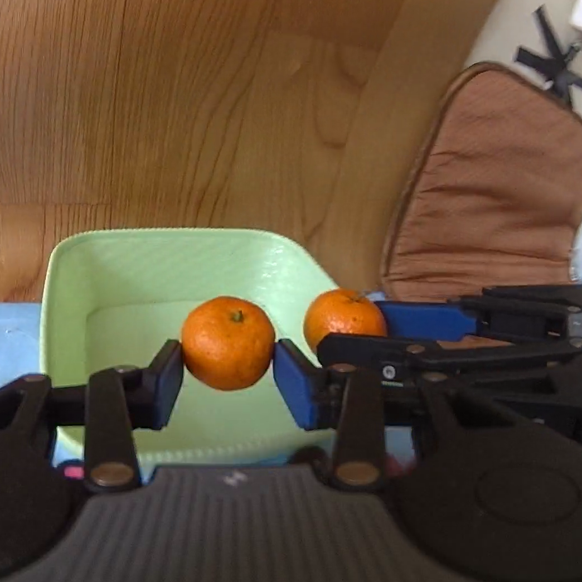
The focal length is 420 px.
Seen from the camera, of the light green tray and the orange at (228, 333) the further one is the light green tray.
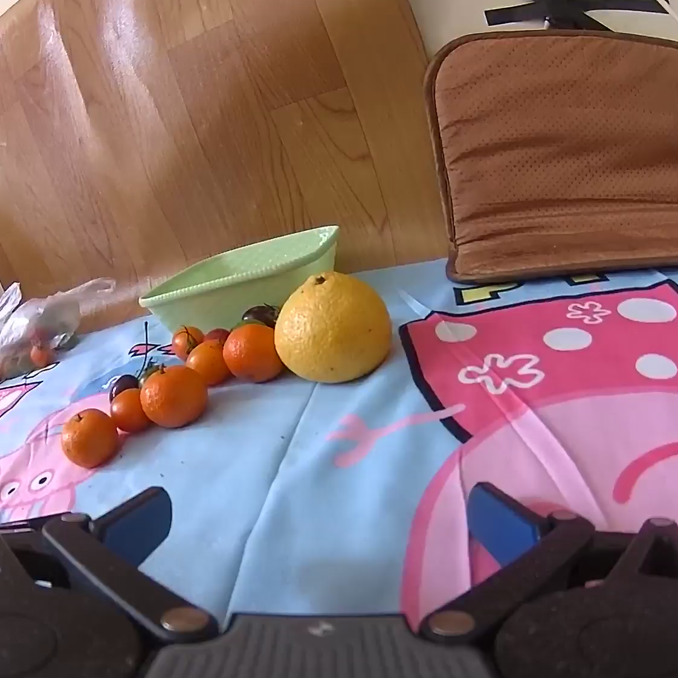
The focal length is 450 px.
Seen from the camera, of the orange at (172, 392) and the brown cushion the further one is the brown cushion.
